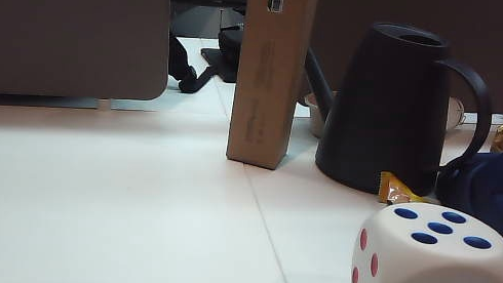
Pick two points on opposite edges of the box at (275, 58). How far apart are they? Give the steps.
Real size ≈ 7.6 cm
Endpoints: (240, 52), (303, 64)
Size in pixels = √((303 − 240)² + (64 − 52)²) = 64 px
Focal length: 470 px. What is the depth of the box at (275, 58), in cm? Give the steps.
Depth = focal length × real size ÷ size in pixels = 470 × 7.6 ÷ 64 = 55.8 cm
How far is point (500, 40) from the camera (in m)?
0.725
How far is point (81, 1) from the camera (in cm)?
66.0
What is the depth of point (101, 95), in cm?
74.0
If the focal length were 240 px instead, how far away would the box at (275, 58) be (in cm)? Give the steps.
Depth = focal length × real size ÷ size in pixels = 240 × 7.6 ÷ 64 = 28.5 cm
